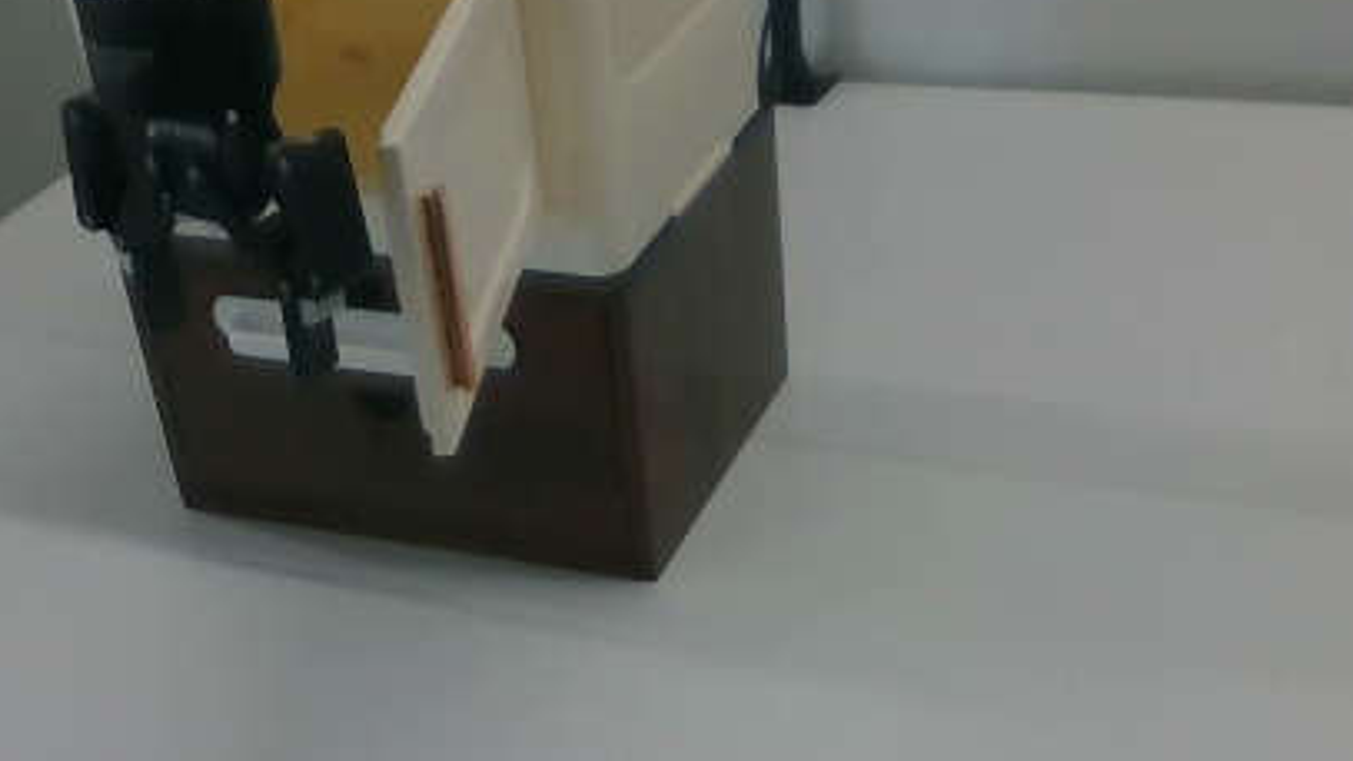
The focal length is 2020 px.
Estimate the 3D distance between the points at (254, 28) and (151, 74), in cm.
4.4
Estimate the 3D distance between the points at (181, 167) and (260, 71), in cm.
5.1
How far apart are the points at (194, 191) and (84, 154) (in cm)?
7.6
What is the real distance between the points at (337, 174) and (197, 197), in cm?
6.1
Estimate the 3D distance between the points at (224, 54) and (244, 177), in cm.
4.9
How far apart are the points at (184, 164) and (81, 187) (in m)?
0.084
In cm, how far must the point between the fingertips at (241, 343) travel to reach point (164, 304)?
4.5
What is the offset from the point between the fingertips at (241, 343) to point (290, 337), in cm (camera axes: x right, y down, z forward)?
2.6, 0.1, -4.3
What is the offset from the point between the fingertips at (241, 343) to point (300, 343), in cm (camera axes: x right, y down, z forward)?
3.0, 0.3, -4.3
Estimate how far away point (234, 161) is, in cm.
78.8
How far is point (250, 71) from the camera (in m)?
0.776
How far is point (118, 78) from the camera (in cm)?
76.9
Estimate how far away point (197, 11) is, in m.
0.754
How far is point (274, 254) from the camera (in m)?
0.797
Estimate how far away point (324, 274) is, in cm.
78.3
